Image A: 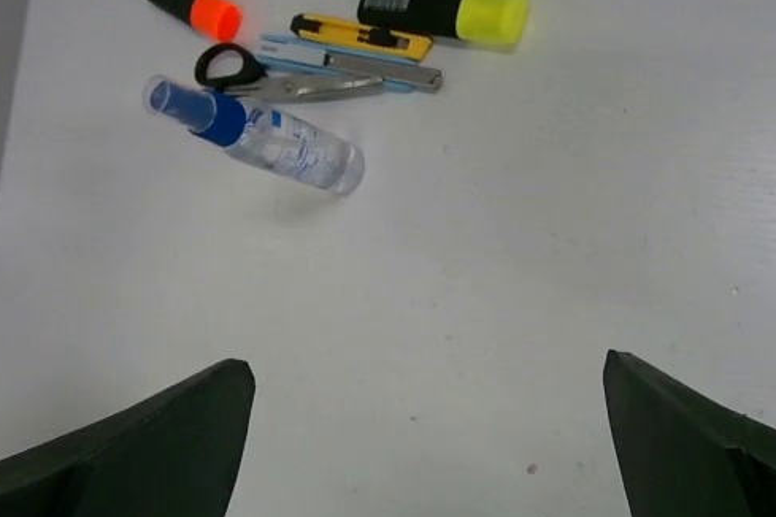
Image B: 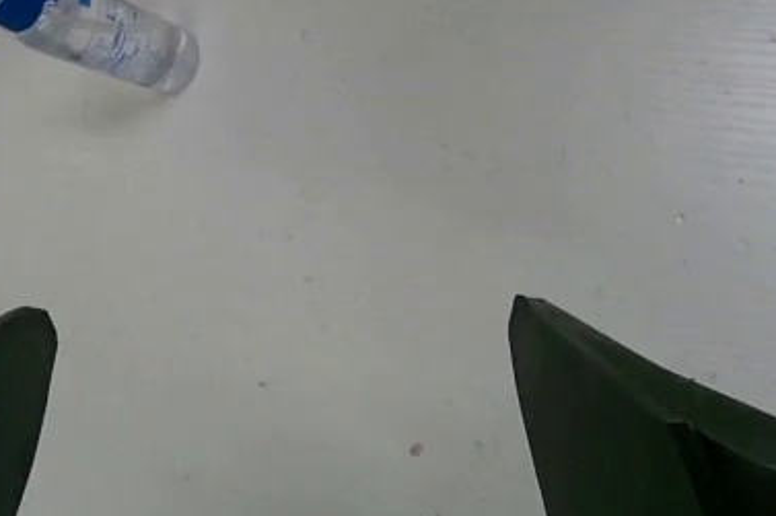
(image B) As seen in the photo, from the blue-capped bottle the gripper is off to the right.
